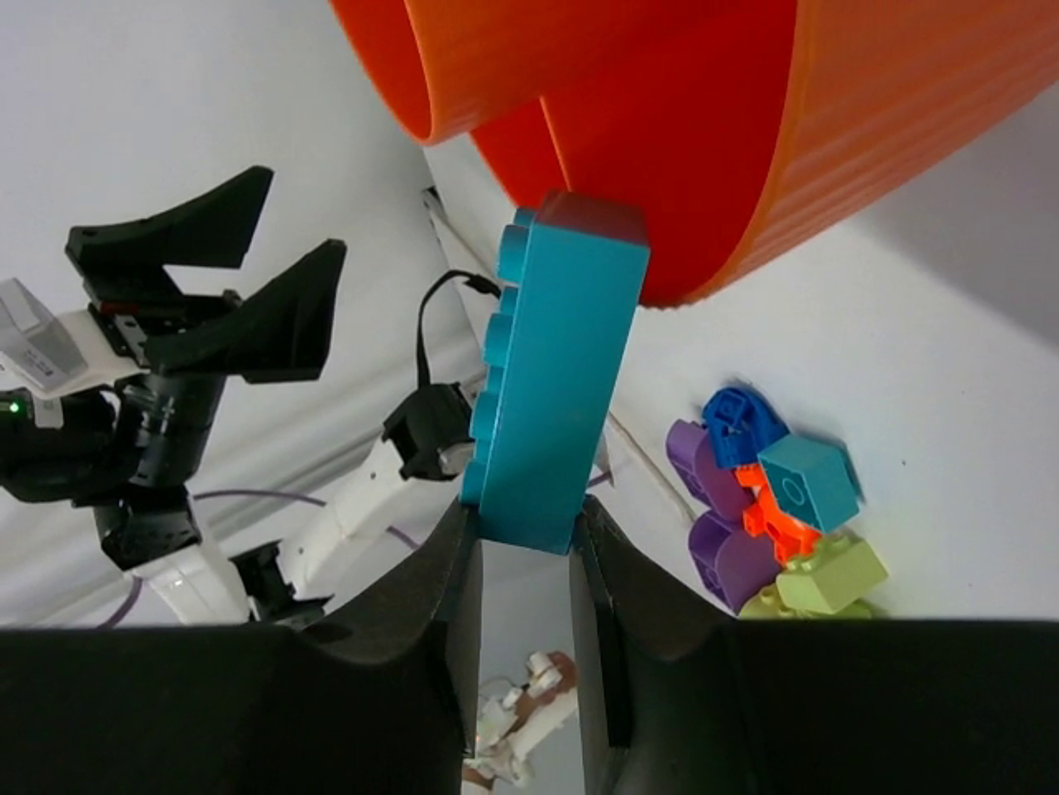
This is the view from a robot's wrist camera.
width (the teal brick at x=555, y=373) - 2.4 cm
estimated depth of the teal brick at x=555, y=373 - 11.6 cm
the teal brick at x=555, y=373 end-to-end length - 6.6 cm
